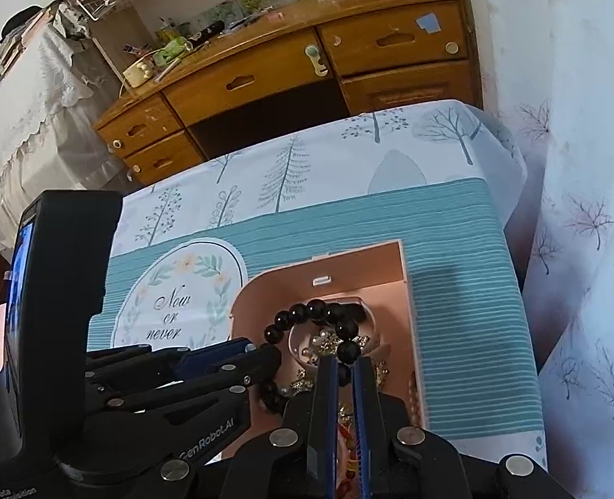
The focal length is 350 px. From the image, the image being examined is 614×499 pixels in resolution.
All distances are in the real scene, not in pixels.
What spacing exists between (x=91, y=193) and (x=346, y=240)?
25.2cm

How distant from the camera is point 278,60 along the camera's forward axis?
81.2 cm

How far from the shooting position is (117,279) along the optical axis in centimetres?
45.5

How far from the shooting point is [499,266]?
243 mm

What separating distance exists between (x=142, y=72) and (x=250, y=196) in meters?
0.95

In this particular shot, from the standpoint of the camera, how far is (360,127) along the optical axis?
1.418ft

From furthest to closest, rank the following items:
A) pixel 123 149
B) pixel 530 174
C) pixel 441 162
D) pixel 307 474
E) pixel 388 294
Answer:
pixel 123 149 → pixel 530 174 → pixel 441 162 → pixel 388 294 → pixel 307 474

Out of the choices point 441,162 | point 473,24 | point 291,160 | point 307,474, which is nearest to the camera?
point 307,474

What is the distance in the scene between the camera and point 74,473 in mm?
73

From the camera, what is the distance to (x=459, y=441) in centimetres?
18.1

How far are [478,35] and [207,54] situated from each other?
71.3 cm

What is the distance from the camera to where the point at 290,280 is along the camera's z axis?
0.902ft

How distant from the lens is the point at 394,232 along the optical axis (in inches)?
12.04

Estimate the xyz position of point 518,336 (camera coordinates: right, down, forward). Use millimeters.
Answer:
(147, 58, 206)

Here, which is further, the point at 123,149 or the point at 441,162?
the point at 123,149

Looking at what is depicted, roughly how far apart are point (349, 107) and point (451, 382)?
83.4 cm

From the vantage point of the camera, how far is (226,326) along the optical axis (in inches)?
12.44

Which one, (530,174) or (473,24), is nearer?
(530,174)

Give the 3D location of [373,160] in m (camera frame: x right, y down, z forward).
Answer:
(0.073, -0.101, 0.381)

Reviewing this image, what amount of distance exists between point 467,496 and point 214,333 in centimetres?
29.3

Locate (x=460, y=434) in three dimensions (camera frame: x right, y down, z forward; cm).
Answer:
(9.6, 11.6, 18.4)

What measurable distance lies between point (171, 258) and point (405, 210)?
286mm

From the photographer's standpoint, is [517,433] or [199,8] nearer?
[517,433]
